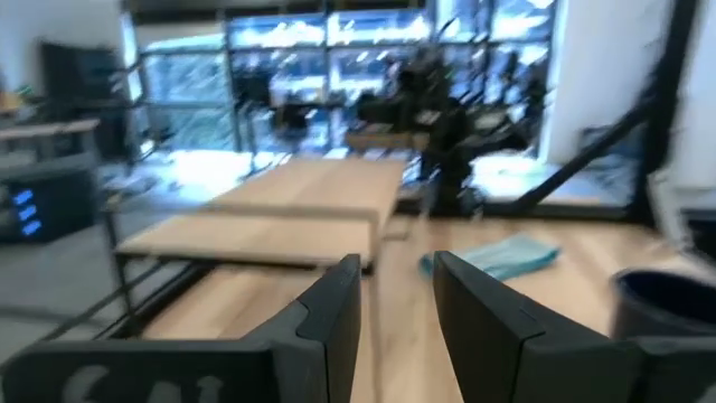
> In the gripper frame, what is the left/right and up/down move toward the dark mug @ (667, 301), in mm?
Right 280 millimeters, down 147 millimeters.
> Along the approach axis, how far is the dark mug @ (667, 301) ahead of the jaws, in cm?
About 19 centimeters.
